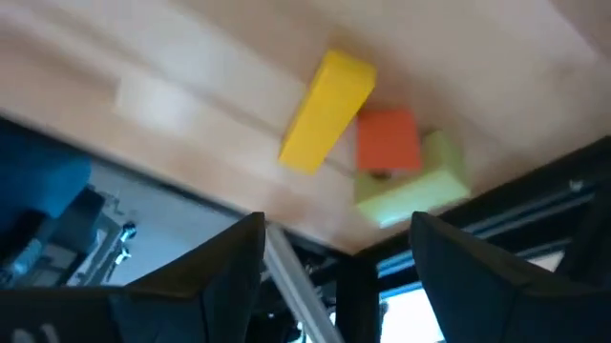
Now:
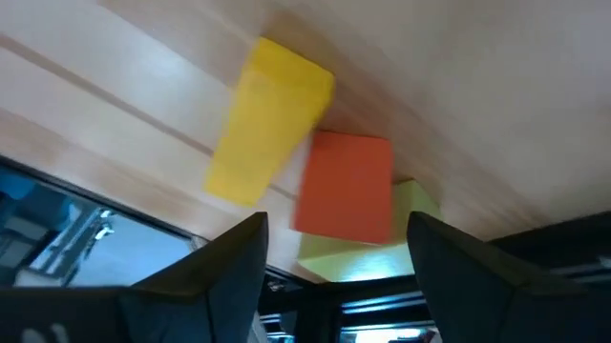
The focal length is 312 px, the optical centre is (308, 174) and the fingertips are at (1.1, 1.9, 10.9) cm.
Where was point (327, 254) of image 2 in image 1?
[377, 195]
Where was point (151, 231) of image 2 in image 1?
[214, 219]
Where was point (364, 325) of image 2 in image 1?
[401, 286]
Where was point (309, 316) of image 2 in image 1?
[347, 285]
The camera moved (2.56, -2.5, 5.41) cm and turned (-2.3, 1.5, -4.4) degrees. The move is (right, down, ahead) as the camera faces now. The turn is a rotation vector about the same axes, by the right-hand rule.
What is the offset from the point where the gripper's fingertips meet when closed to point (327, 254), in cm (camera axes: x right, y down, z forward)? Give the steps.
In image 1: (377, 195)
Lens distortion: small
Corrected for the turn = (377, 195) rotated by (2.3, -1.5, 4.4) degrees = (367, 187)
Parallax in y = 187 - 254 = -67 px
Pixels from centre = 187 - 174 = 13 px
Depth = (focal length · move down - pixels from centre · move ahead) / parallax = (312 · (-2.5) - 13 · 5.41) / (-67) = (-780 - 70.33) / (-67) = -850.33 / (-67) = 12.7 cm
Right of the camera = (x - centre x) · depth / focal length = (327 - 308) · 12.7 / 312 = 0.8 cm
Down from the camera = (y - centre y) · depth / focal length = (254 - 174) · 12.7 / 312 = 3.3 cm
Offset = (right, down, depth) - fingertips = (0.8, 3.3, 12.7) - (1.1, 1.9, 10.9) = (-0.3, 1.4, 1.8) cm
Would the fingertips close on that exact spot? no
